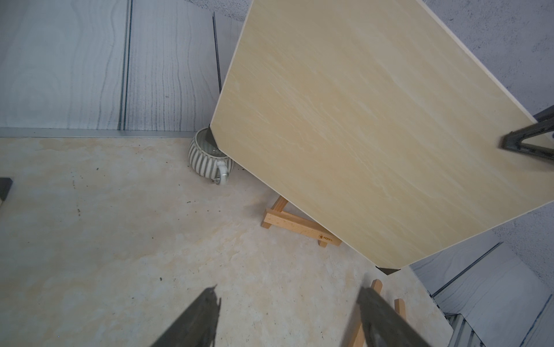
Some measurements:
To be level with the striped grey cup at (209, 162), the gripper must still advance 11.7 inches.
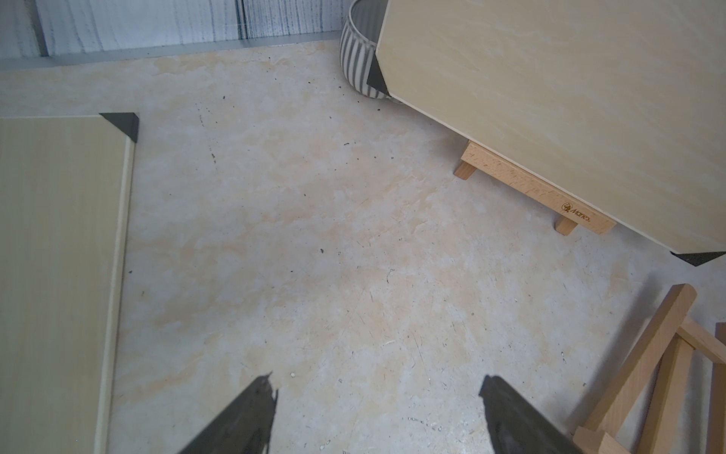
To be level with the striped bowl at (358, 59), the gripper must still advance 11.4 inches.
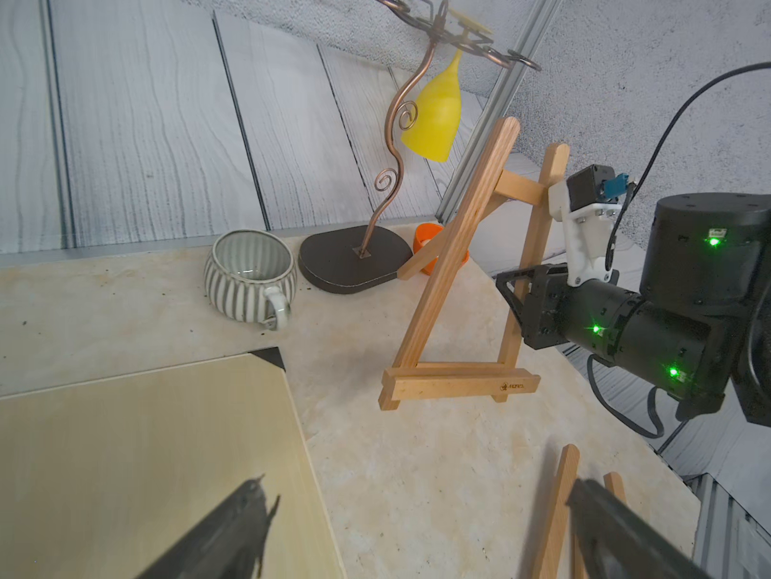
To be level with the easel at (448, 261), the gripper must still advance 8.1 inches.
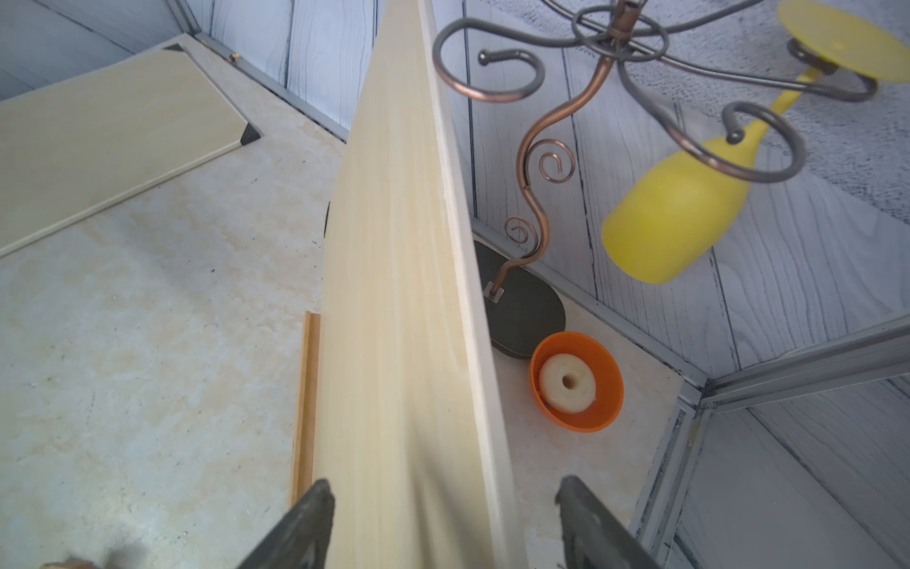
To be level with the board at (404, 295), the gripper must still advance 2.9 inches.
